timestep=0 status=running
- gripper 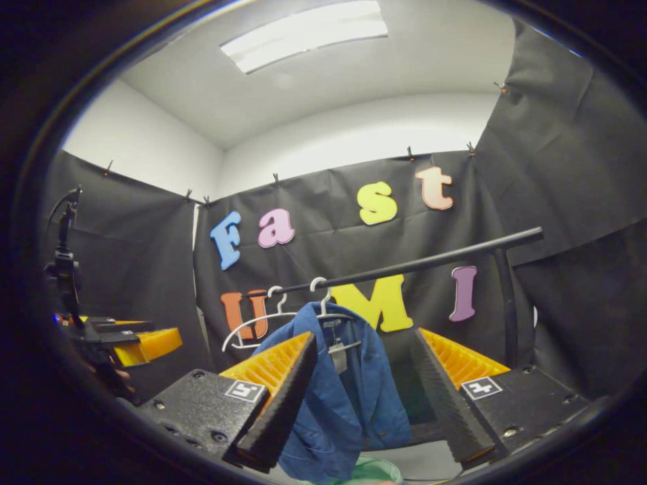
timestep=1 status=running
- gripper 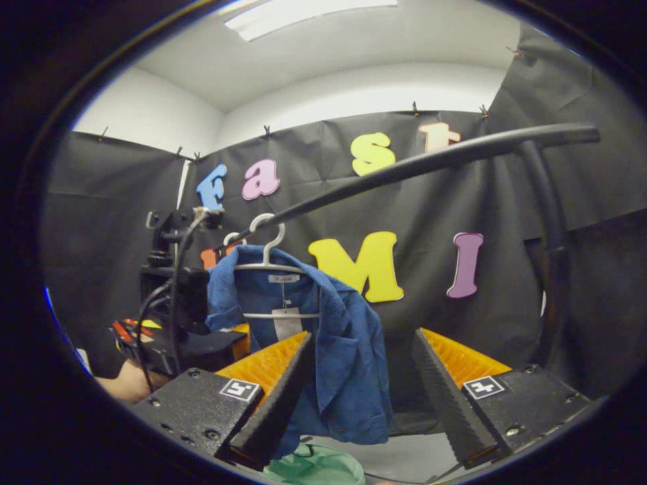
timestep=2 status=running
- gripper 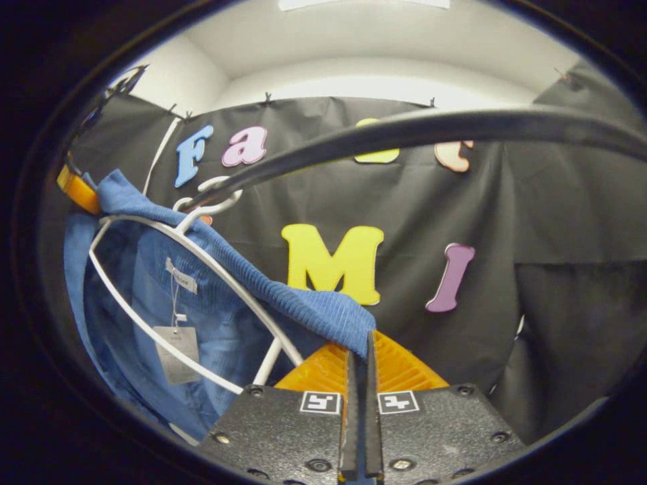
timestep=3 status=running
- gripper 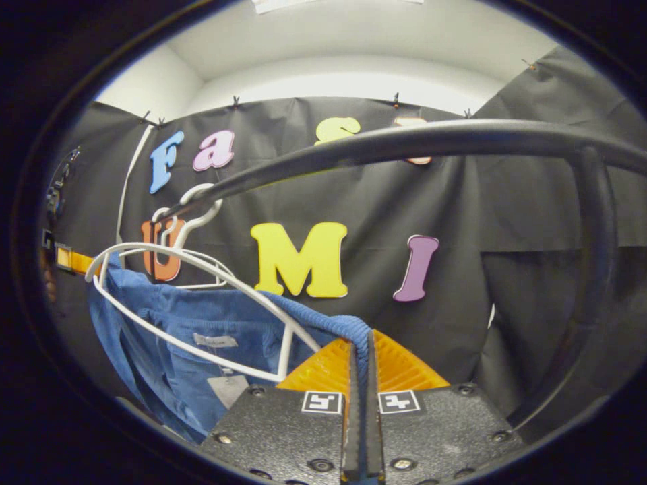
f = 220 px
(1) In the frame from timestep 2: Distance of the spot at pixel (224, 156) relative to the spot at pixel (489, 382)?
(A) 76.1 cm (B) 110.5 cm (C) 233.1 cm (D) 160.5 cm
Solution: (D)
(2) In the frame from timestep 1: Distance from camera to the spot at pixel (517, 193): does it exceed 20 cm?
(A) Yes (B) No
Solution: (A)
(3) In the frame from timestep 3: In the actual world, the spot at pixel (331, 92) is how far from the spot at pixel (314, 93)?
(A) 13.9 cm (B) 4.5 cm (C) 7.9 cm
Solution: (C)
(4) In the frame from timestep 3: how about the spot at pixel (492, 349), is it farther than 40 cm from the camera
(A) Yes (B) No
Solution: (A)
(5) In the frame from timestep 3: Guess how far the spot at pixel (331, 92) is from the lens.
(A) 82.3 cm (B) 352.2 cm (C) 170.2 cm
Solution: (A)
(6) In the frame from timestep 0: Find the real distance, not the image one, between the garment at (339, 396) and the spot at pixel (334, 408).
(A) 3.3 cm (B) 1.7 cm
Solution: (A)
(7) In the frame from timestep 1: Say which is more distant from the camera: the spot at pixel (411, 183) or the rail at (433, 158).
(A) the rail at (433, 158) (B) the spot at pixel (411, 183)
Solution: (B)
